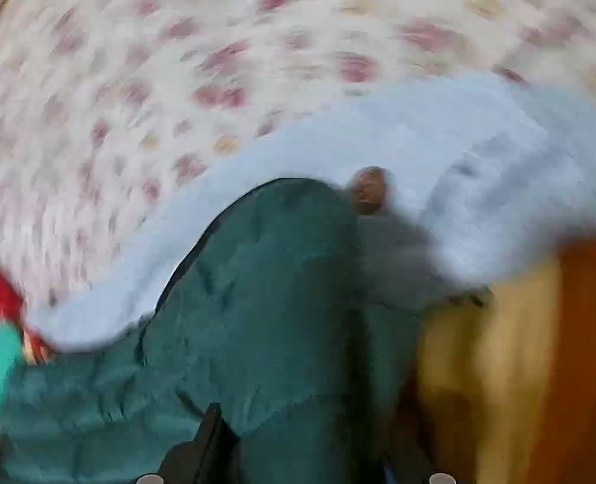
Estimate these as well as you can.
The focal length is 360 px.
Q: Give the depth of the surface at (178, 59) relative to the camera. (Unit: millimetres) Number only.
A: 338
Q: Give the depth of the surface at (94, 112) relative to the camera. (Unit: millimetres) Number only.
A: 396
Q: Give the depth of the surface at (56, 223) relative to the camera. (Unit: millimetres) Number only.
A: 545
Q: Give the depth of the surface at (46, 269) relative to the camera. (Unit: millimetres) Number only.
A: 595
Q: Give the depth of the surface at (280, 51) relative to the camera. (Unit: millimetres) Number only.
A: 305
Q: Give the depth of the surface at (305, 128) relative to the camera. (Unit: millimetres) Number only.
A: 309
